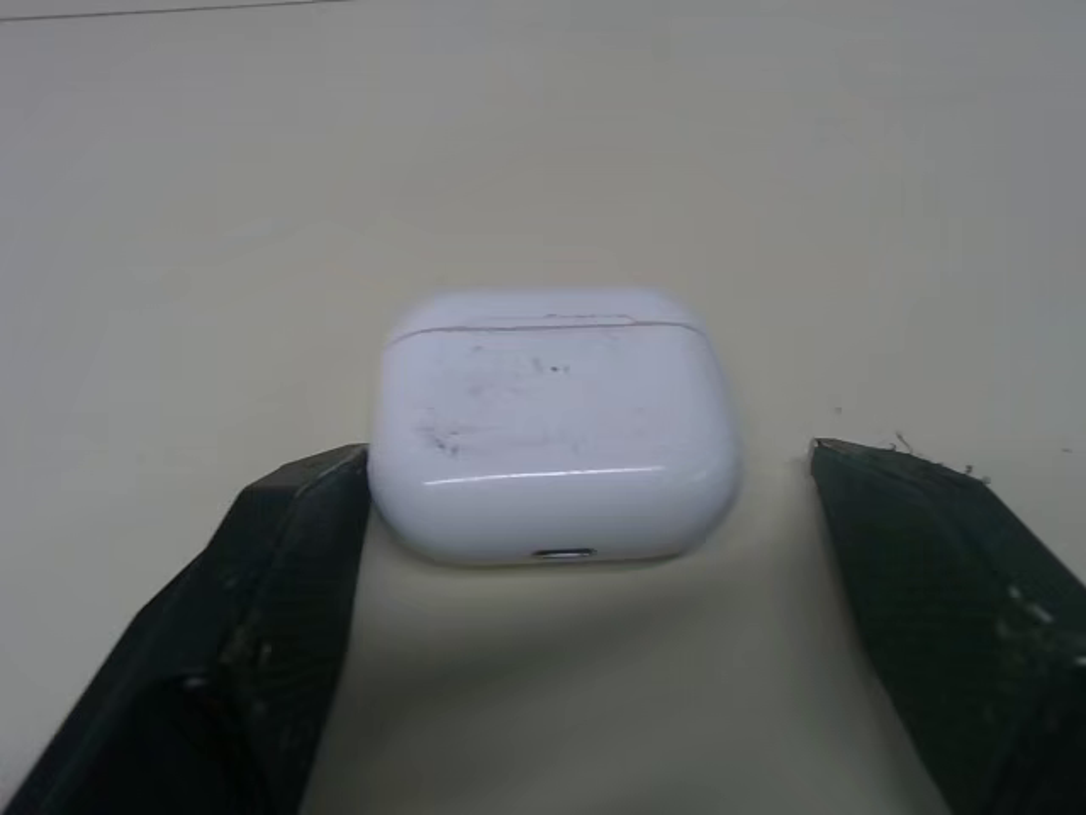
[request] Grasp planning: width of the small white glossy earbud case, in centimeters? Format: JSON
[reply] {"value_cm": 4.9}
